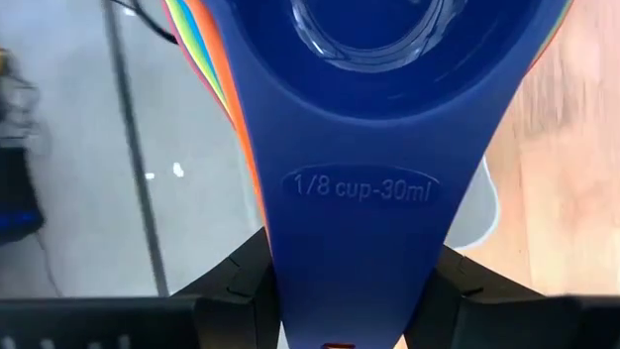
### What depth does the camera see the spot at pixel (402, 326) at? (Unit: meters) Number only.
0.086

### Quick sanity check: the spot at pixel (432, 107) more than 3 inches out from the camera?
No.

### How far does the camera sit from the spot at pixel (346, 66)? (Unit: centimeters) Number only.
5.9

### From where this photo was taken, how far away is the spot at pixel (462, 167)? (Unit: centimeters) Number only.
5.7

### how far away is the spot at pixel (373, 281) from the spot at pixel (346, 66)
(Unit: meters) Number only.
0.048

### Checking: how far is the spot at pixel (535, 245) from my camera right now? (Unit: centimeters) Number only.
21.9

